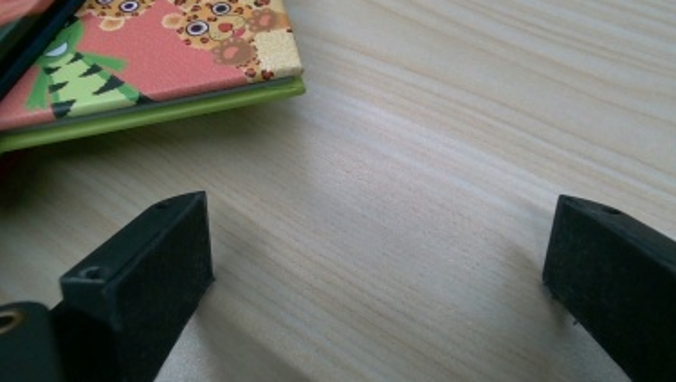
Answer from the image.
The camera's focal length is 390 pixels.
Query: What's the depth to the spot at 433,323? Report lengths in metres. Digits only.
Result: 0.093
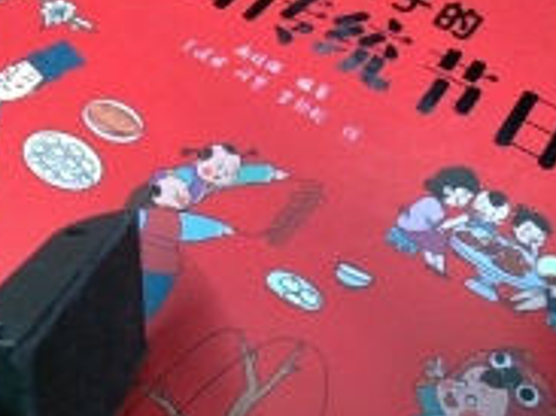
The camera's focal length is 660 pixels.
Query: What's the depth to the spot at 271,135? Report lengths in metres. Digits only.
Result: 0.124
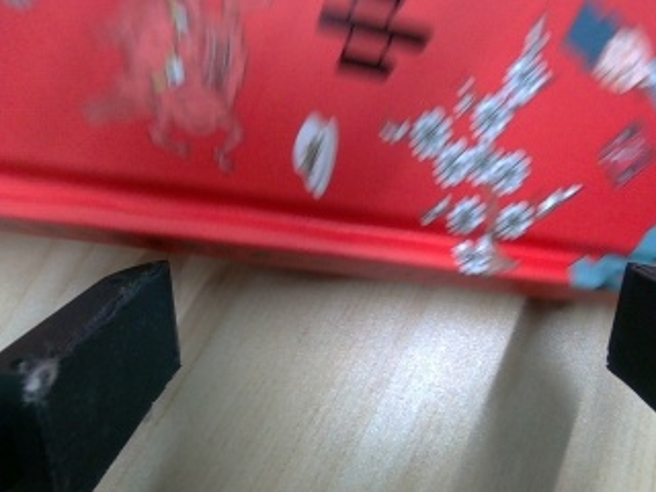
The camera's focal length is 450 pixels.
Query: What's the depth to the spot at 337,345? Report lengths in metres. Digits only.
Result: 0.101
